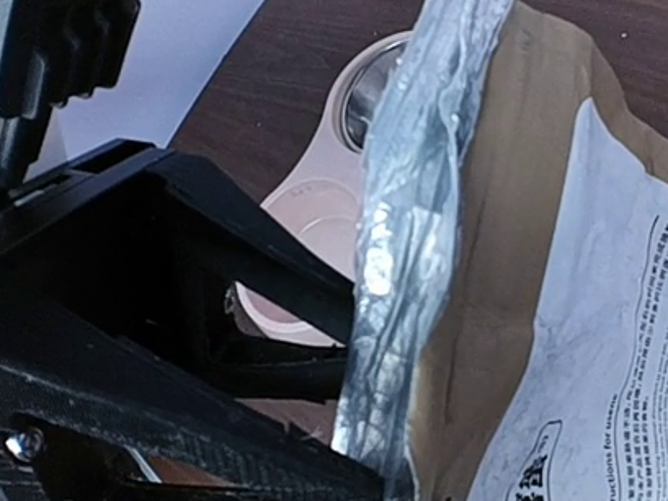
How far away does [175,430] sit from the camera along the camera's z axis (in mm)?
83

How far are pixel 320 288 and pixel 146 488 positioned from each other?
0.191 feet

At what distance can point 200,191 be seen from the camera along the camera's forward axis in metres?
0.130

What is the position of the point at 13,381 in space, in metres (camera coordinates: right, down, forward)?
(-0.051, 0.021, 0.077)

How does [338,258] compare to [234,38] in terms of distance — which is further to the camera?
[234,38]

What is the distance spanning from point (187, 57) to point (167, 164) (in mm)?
673

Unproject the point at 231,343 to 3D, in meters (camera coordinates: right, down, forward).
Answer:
(-0.029, 0.026, 0.152)

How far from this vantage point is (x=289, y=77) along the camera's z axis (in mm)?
615

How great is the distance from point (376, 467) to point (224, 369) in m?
0.064

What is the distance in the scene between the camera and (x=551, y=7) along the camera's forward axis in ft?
1.491

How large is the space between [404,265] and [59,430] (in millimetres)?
71

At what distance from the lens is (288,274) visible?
12.1 centimetres

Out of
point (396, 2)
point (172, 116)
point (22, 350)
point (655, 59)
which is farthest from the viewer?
point (172, 116)

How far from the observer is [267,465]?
8.6cm

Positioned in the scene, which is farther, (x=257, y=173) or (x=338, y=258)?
(x=257, y=173)

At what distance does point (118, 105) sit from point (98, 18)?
0.671 meters

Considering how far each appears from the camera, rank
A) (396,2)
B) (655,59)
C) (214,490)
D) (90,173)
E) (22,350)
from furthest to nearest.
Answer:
(396,2), (655,59), (90,173), (214,490), (22,350)

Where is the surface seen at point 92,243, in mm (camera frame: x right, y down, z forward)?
(-54, -1, 116)

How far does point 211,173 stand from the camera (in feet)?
0.454

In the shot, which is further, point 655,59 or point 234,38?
point 234,38

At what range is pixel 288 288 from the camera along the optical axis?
0.402ft

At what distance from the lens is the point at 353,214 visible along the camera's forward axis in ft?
1.499
